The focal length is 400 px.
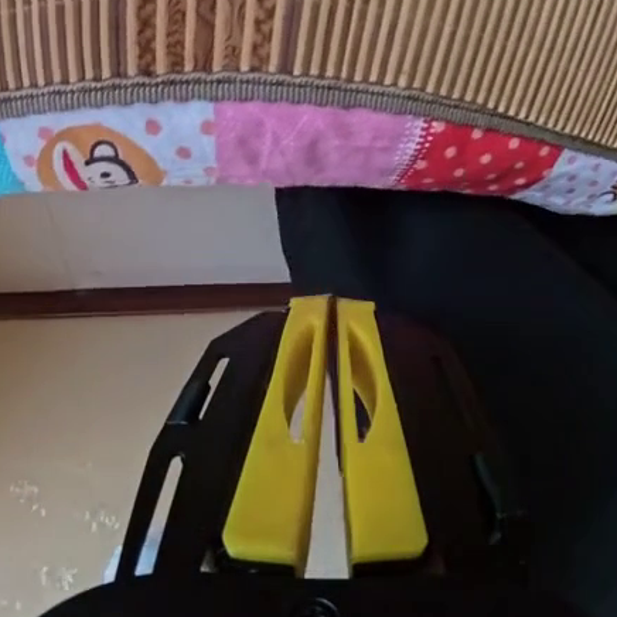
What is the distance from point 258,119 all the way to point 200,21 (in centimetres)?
6.1

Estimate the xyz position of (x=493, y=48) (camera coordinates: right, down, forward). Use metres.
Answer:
(0.104, -0.151, 0.185)

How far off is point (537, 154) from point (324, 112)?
15.4cm

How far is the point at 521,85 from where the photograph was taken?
199mm

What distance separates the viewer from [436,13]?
17.1cm

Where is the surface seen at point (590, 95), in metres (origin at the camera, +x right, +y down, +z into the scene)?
(0.188, -0.145, 0.203)

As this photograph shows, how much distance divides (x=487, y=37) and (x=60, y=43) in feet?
0.742

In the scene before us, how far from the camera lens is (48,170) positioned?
7.83 inches

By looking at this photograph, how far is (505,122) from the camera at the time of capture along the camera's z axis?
216mm

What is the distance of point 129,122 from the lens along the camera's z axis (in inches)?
7.43

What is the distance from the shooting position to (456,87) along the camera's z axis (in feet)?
0.658

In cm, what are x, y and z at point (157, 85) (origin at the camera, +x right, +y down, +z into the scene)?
(-7.9, -11.3, 17.8)

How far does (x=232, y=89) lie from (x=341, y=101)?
0.059 metres

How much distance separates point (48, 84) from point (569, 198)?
1.239ft

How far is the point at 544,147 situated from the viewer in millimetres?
233

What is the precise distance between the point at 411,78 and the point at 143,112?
5.76 inches

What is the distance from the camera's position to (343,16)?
0.169 metres

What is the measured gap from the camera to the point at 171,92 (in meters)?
0.183
